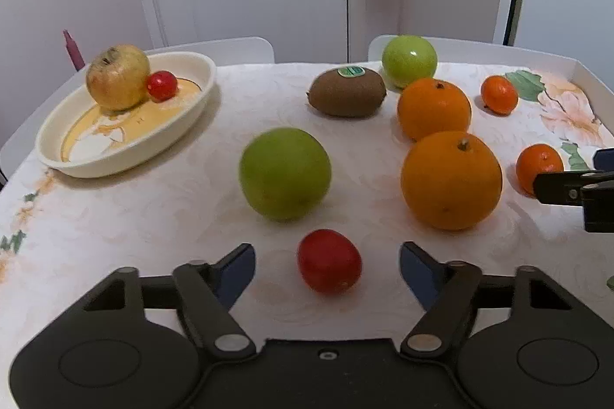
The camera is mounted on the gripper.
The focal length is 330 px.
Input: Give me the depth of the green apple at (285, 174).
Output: 6.6 inches
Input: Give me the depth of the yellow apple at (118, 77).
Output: 10.2 inches
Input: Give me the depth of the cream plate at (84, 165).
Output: 7.6 inches
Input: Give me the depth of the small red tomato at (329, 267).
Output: 5.8 inches
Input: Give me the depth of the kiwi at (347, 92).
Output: 10.0 inches
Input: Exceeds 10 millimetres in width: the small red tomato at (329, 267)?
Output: yes
